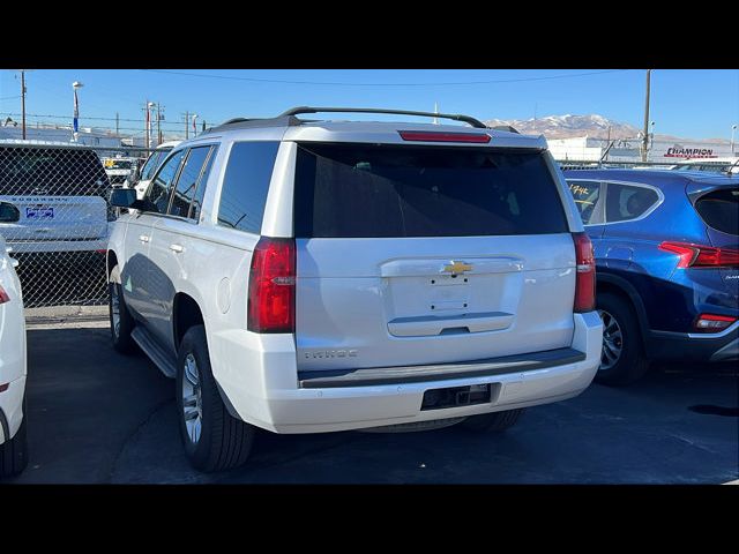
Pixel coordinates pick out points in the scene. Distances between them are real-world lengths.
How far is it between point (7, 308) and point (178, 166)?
193cm

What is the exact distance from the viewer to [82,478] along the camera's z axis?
4016 millimetres

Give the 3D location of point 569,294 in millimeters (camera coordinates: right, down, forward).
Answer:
(1115, 100, 3854)

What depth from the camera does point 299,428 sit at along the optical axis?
10.8 ft

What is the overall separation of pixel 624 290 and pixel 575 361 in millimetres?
2365

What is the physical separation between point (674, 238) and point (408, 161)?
2.98m

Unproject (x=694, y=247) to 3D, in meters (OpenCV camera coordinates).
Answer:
(2.53, -0.23, 5.38)

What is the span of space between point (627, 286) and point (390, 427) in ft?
10.4

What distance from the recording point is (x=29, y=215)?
8.23 meters

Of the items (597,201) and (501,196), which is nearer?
(501,196)

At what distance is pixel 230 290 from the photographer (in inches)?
137

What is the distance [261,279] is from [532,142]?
176 centimetres

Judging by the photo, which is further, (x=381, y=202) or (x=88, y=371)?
(x=88, y=371)

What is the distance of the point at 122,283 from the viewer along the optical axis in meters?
6.00

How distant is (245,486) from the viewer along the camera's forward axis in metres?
3.91

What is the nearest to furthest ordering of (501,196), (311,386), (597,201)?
(311,386)
(501,196)
(597,201)

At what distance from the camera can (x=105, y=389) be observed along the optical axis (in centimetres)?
559

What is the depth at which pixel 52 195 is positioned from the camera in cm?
845

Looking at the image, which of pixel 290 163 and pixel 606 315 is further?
pixel 606 315

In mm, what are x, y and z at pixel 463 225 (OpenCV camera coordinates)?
(487, -266, 3582)

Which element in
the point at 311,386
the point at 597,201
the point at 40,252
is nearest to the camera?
the point at 311,386

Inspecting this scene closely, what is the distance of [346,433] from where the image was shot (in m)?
4.78

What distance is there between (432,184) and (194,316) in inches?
69.0
